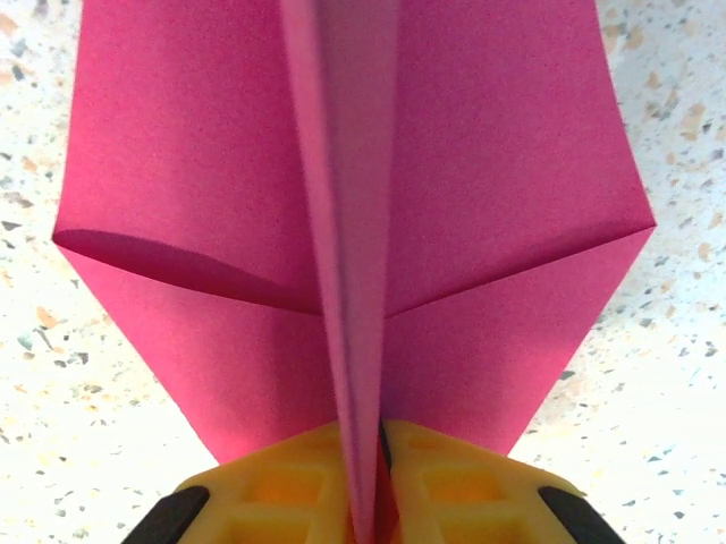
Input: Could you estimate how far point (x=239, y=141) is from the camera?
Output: 7.1 centimeters
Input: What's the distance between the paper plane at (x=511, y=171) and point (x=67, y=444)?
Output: 10.2 centimeters
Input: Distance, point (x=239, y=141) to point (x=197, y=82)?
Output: 1.0 centimeters
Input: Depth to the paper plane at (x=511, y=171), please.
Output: 7.4 centimeters
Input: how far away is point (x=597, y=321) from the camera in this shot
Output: 8.7 centimeters
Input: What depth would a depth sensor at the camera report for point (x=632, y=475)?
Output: 10.1 centimeters
